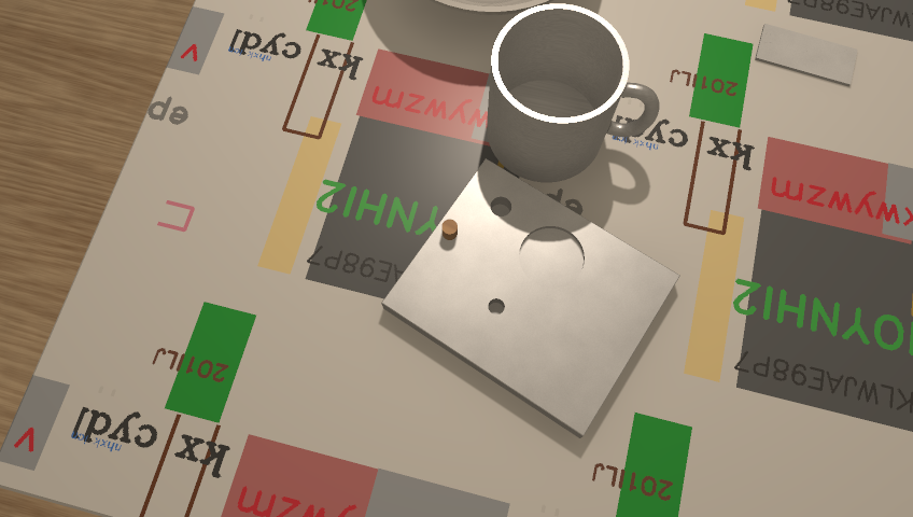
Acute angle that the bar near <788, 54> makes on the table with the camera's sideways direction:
19 deg
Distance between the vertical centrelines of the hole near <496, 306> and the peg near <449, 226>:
6 centimeters
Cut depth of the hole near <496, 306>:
1 centimeter
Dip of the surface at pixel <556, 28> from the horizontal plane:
90 deg
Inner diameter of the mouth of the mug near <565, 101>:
8 centimeters
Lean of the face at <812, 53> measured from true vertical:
90 deg
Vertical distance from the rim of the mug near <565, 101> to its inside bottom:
9 centimeters
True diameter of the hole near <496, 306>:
1 centimeter
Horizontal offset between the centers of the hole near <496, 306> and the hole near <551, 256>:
5 centimeters
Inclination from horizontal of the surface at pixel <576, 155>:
90 deg
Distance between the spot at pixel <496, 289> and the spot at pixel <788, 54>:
30 centimeters
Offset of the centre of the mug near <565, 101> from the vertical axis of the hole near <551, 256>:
11 centimeters
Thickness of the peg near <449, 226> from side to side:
1 centimeter
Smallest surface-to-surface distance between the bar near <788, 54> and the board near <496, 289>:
20 centimeters
